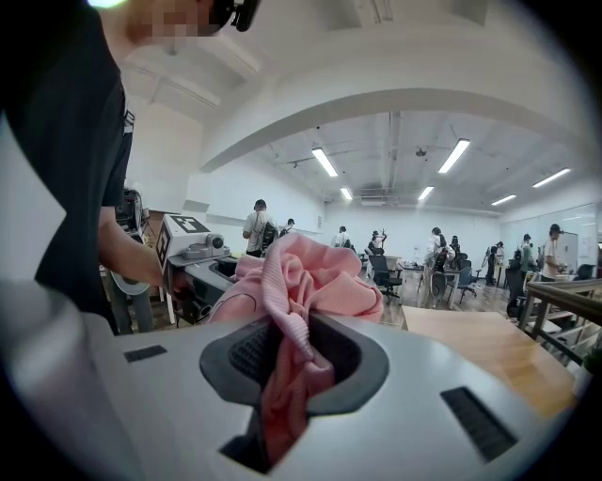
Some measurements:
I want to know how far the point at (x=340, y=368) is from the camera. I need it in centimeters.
~6.4 centimeters.

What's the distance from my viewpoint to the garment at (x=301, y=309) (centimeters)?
~9.4 centimeters.

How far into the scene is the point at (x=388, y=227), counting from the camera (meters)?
~4.767 meters.

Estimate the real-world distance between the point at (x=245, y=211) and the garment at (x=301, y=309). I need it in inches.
~121.0 inches.

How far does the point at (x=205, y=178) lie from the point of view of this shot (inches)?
~78.9 inches.

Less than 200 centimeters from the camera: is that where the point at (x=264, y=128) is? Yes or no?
Yes.

